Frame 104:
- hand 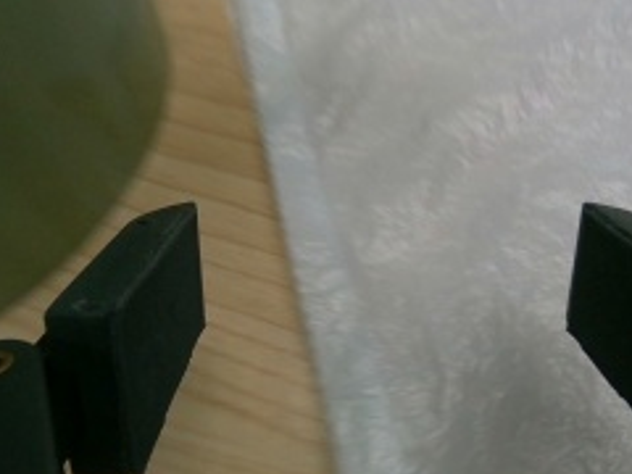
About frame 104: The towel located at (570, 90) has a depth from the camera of 6 in.
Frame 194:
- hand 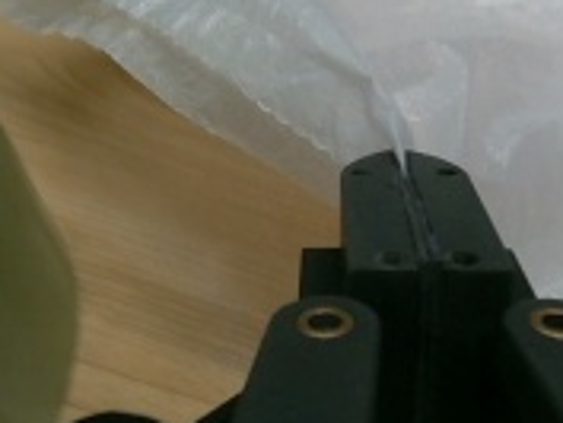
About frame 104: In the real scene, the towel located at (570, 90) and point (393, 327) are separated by 3 in, point to point.
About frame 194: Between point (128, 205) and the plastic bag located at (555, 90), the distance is 5 in.
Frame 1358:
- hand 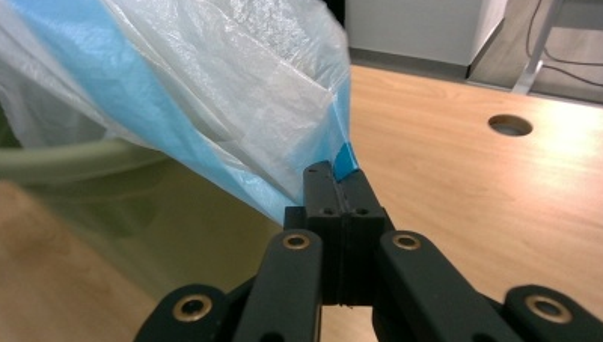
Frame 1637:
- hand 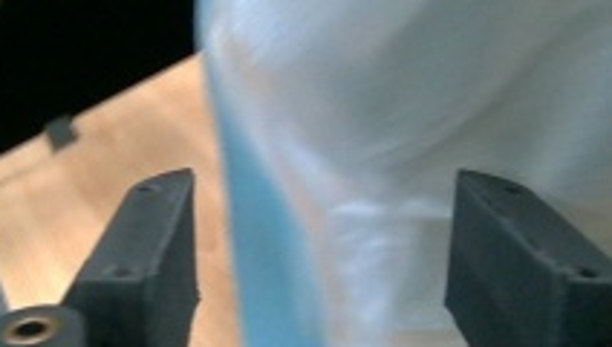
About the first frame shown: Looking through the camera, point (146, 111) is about 6 in away.
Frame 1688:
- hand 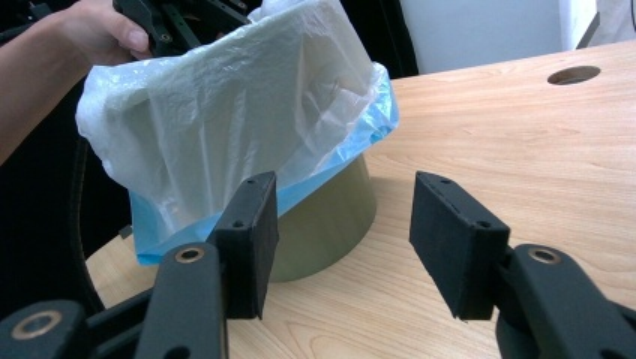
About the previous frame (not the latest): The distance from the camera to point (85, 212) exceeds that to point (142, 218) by 11 in.
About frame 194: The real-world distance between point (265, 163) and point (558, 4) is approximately 4 in.
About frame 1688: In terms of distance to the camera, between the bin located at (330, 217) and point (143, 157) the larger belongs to the bin located at (330, 217).
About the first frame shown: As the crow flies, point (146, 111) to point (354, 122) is 2 in.
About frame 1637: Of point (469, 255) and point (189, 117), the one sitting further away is point (189, 117).
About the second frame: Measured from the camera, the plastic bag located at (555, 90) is 7 in away.
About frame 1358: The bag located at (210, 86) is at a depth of 6 in.
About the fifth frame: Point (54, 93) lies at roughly 12 in from the camera.
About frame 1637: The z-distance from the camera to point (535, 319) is 3 in.
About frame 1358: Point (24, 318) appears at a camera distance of 11 in.
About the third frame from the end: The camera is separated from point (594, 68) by 65 in.
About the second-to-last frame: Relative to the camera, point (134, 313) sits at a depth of 3 in.
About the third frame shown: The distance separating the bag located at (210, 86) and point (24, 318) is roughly 12 in.
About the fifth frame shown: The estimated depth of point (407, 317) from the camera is 9 in.
